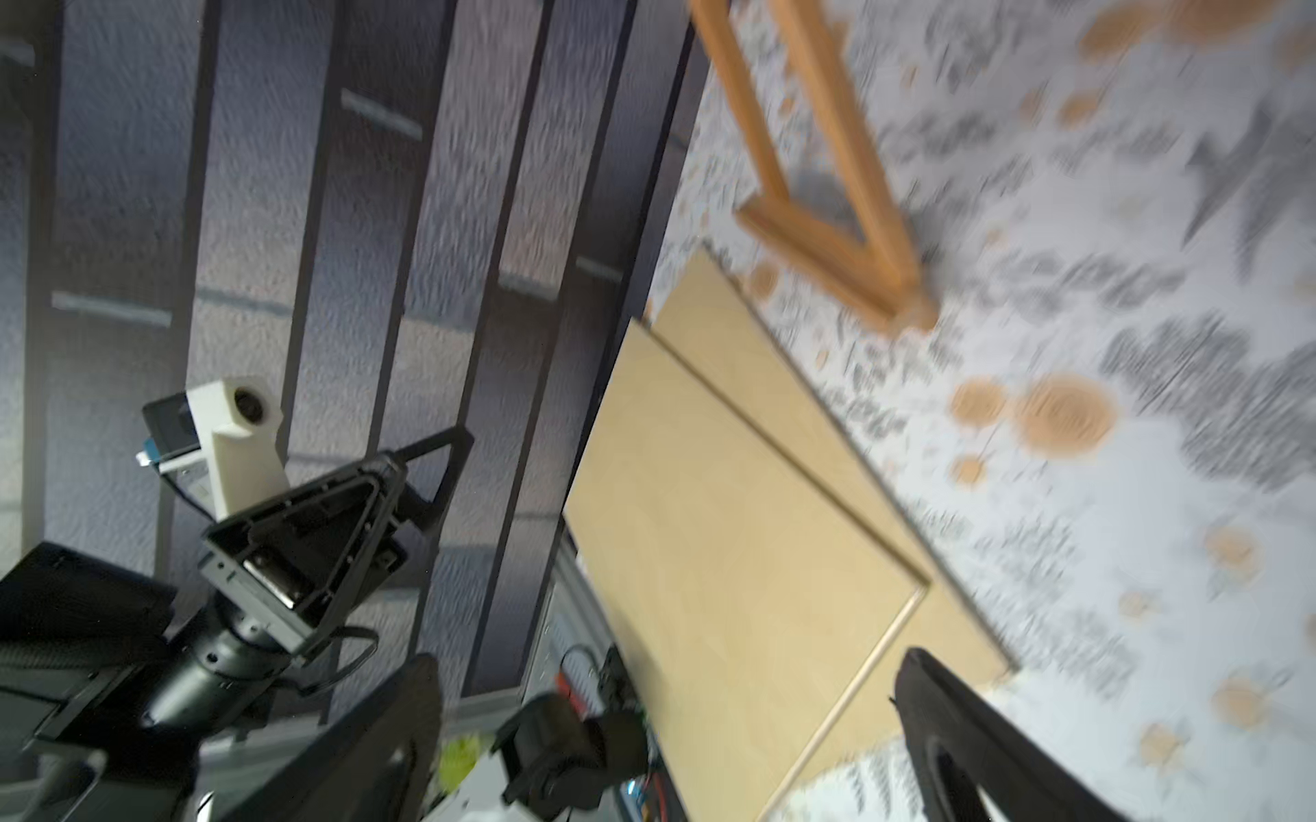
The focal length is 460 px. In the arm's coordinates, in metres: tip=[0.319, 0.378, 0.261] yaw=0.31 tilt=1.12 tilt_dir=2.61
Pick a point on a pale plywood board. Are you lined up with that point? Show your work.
Pale plywood board: at (751, 592)
Going straight down, the gripper lands at: (1065, 607)
Offset right in the picture: about -0.209 m
Offset up in the picture: about -0.006 m (measured in the arm's xy plane; from this camera angle, the point appears above the landing spot)
Picture right, in the arm's axes = (cos(yaw), sin(yaw)) = (cos(0.31), sin(0.31)) = (0.952, 0.305)
Picture up, in the arm's axes = (-sin(yaw), cos(yaw)) = (-0.305, 0.952)
Move = offset right * picture right + offset up * picture up = -0.209 * (0.952, 0.305) + (-0.006) * (-0.305, 0.952) = (-0.197, -0.069) m
Target = tip + move = (0.319, 0.378) + (-0.197, -0.069) = (0.122, 0.309) m
Distance to move = sqrt((-0.197)^2 + (-0.069)^2) = 0.209 m
Lined up (within 0.02 m)? 0.209 >= 0.02, so no
